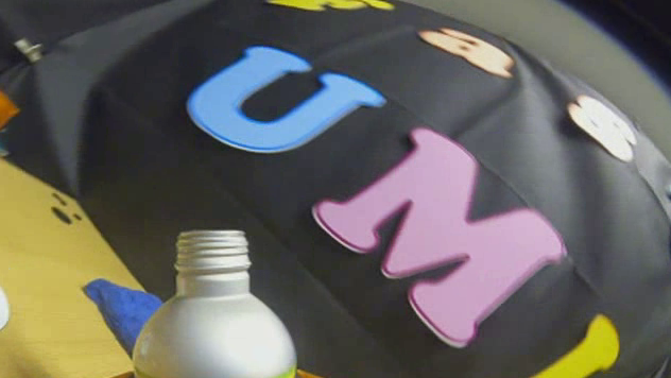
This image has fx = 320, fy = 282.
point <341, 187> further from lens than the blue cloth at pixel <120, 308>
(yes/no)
Yes
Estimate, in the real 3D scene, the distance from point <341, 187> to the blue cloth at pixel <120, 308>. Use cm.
38.8 cm
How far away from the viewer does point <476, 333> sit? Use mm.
475 mm
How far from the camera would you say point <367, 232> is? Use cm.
51.0 cm
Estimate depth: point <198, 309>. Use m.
0.097 m
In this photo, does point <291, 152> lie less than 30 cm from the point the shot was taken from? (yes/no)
No
